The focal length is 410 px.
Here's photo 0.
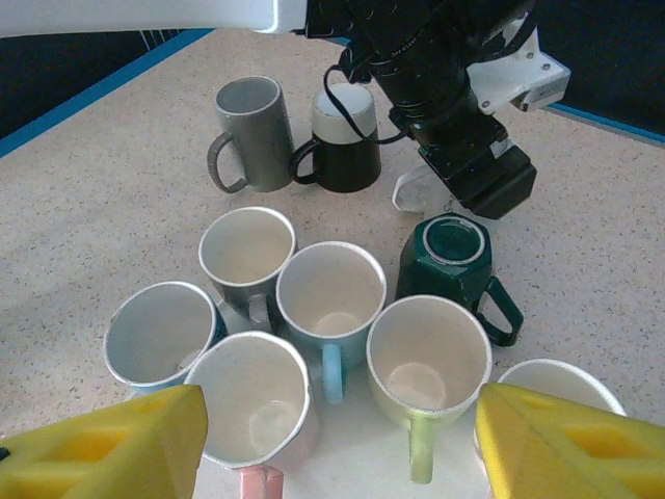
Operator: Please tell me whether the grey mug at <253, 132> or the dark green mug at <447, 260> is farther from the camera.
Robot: the grey mug
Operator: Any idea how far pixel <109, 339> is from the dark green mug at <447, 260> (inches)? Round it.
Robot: 10 in
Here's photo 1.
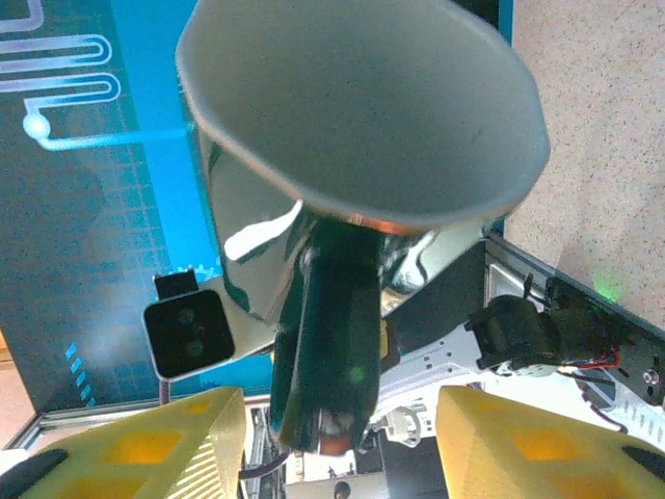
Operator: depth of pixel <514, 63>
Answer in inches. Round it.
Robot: 4 in
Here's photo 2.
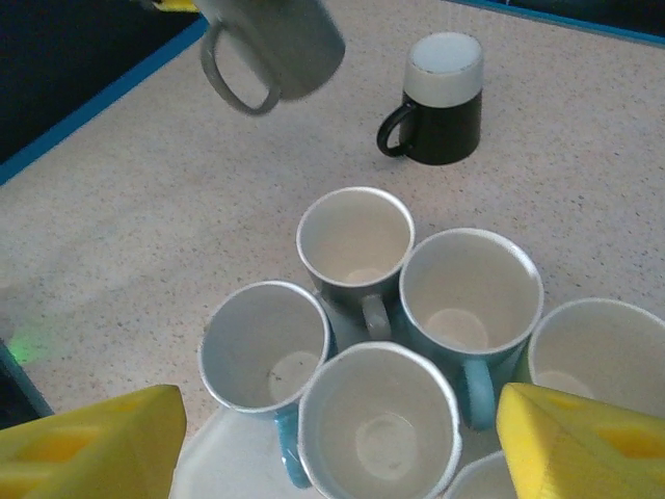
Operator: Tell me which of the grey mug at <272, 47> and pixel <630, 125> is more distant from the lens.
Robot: pixel <630, 125>
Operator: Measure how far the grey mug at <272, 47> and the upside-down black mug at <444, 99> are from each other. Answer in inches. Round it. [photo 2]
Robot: 7 in
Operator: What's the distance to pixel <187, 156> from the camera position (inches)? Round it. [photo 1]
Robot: 27 in
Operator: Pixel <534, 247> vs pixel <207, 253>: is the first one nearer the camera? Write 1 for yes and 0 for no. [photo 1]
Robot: 1
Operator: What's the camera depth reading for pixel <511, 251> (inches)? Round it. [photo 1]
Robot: 27 in
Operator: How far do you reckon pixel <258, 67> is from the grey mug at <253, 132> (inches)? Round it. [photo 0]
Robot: 12 in
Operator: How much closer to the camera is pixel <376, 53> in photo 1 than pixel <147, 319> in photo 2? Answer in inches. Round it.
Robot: 12 in
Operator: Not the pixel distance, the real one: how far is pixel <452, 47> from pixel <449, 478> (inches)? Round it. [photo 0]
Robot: 12 in
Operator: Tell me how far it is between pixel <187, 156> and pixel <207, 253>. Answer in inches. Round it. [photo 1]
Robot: 7 in
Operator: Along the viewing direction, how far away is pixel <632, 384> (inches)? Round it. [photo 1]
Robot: 17 in
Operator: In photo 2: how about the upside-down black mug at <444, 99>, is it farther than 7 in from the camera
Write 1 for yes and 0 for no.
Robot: 1
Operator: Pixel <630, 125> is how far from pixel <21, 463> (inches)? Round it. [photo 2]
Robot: 21 in
